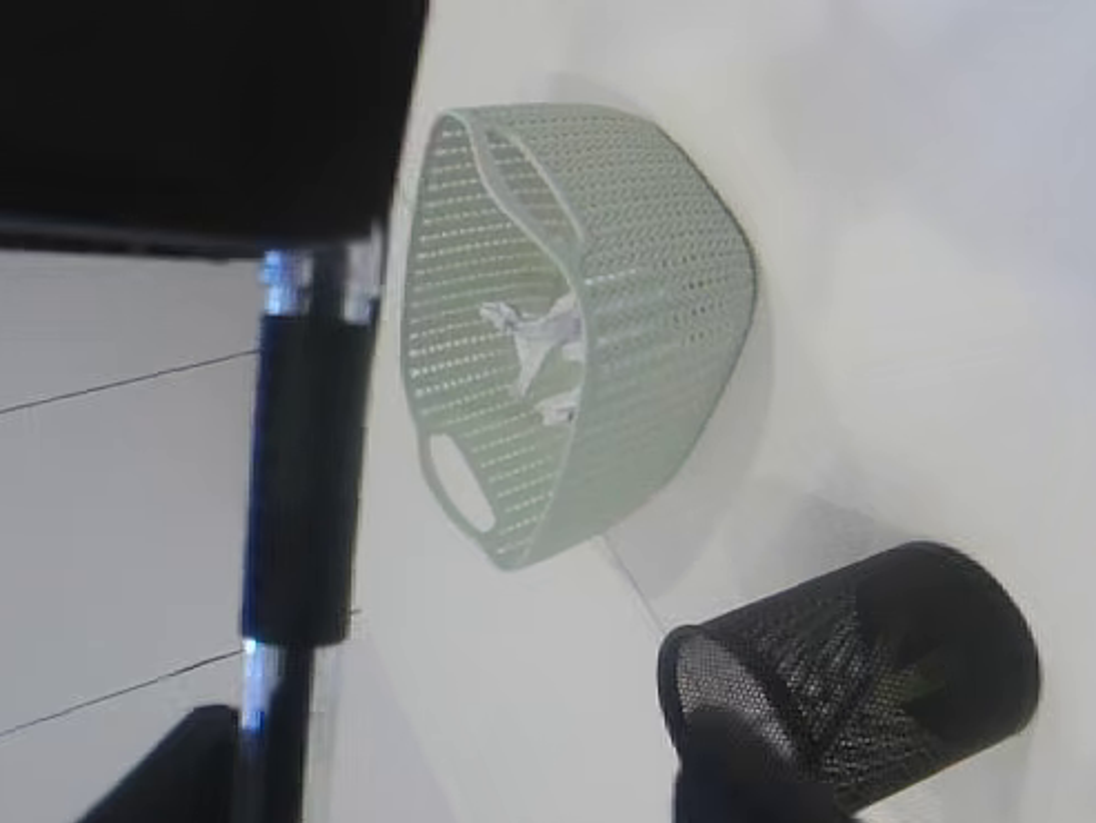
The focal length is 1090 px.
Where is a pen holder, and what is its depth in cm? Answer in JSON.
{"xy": [865, 670], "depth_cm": 36.1}
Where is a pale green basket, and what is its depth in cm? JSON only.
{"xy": [621, 248], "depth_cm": 41.4}
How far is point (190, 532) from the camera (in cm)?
124.7
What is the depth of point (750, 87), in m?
0.42
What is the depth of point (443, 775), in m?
1.10
